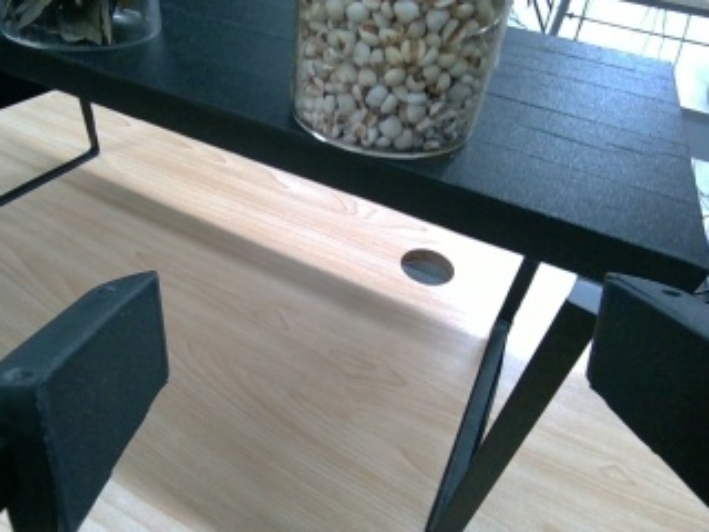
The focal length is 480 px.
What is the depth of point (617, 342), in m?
0.088
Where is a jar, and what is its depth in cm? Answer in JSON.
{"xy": [395, 56], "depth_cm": 12.9}
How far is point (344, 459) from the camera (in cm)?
30.2
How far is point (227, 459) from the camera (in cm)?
29.5
